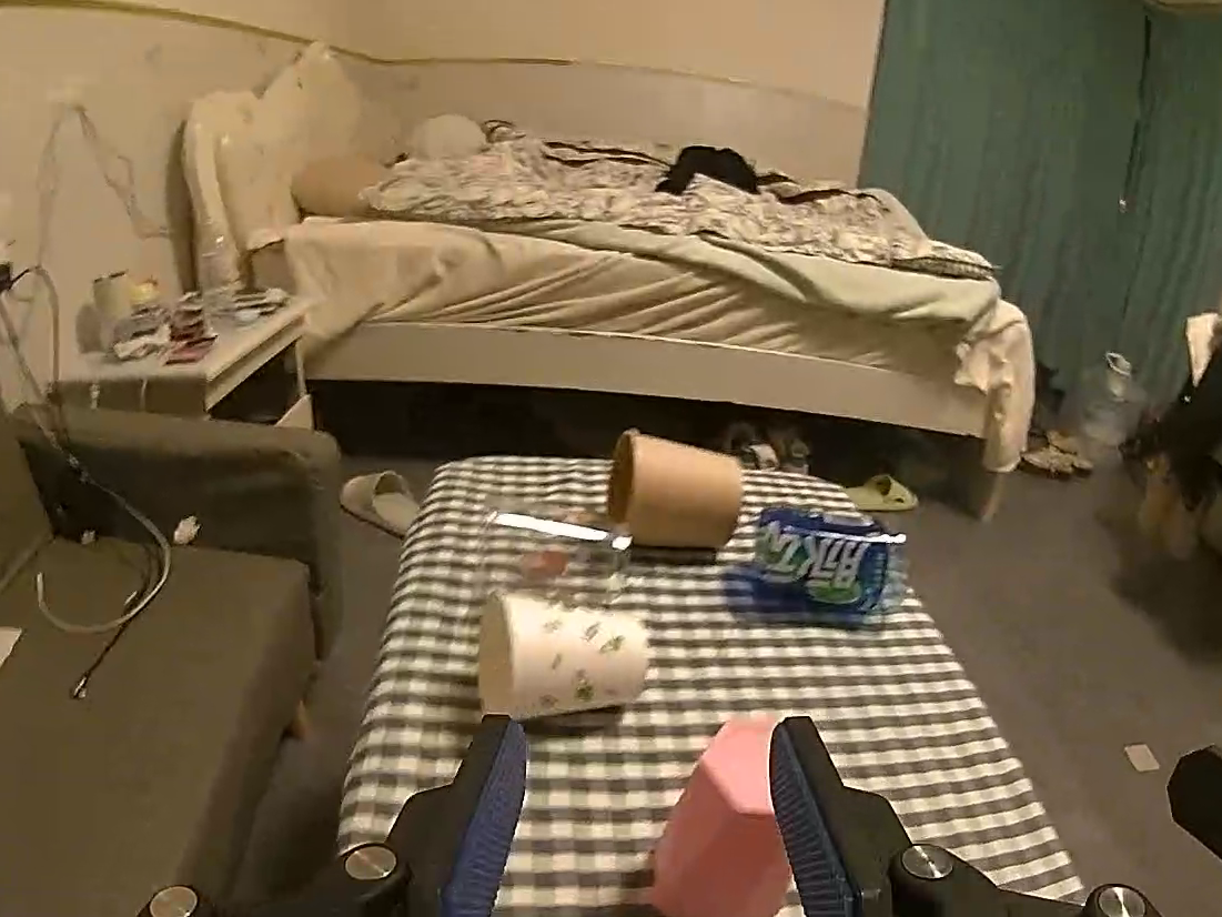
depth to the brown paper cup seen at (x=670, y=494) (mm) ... 485
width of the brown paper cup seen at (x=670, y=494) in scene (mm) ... 75
